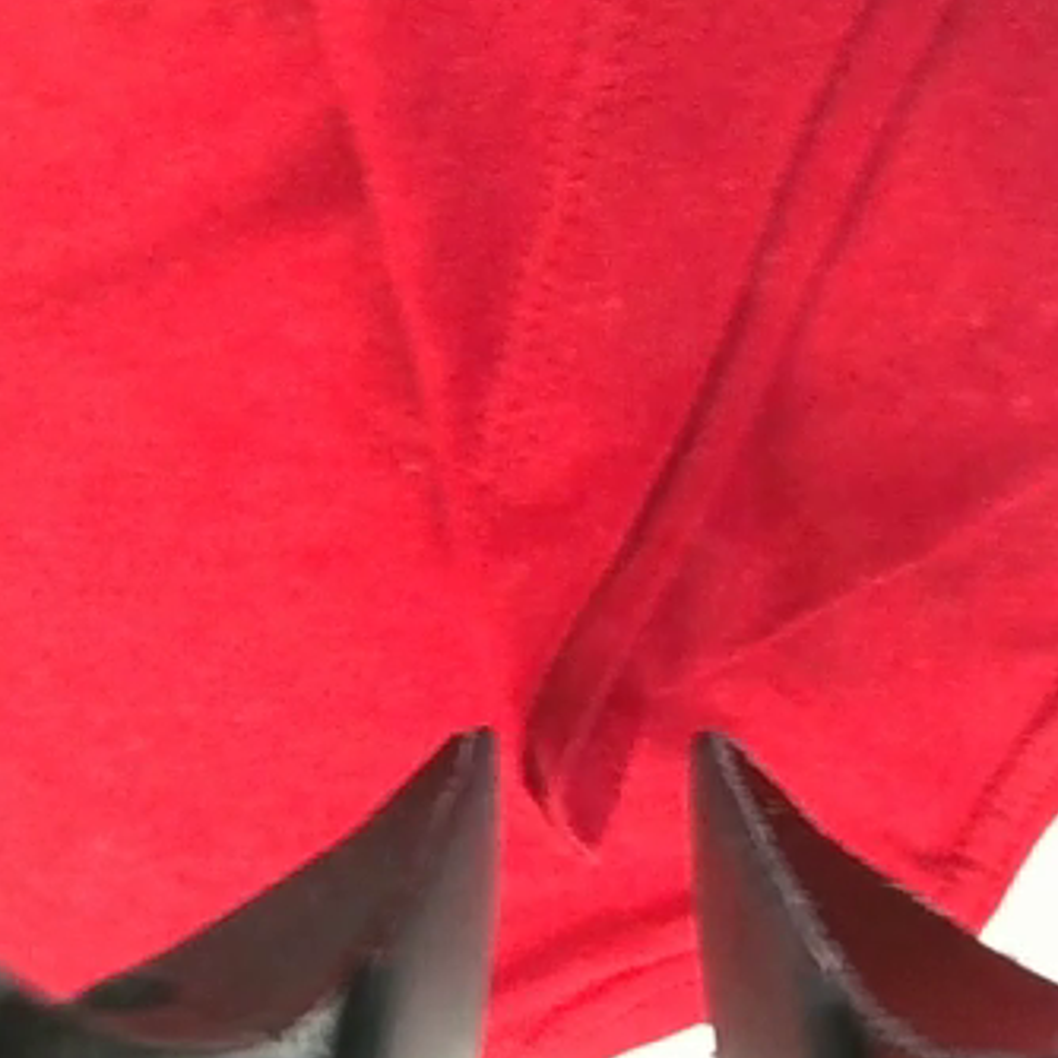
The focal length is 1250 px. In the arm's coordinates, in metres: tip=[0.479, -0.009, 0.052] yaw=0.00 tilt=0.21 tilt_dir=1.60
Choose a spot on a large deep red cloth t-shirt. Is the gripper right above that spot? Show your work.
Large deep red cloth t-shirt: at (220, 315)
Where the gripper would land: (593, 583)
Offset right in the picture ≈ -0.046 m
Offset up in the picture ≈ 0.039 m
Picture right, in the arm's axes = (cos(yaw), sin(yaw)) = (cos(0.00), sin(0.00)) = (1.000, 0.000)
Picture up, in the arm's axes = (-sin(yaw), cos(yaw)) = (0.000, 1.000)
Move = offset right * picture right + offset up * picture up = -0.046 * (1.000, 0.000) + 0.039 * (0.000, 1.000) = (-0.046, 0.039) m
Goal = tip + move = (0.479, -0.009) + (-0.046, 0.039) = (0.433, 0.030) m
Length of the move = sqrt((-0.046)^2 + 0.039^2) = 0.060 m
Lined up (within 0.02 m)? 0.060 >= 0.02, so no
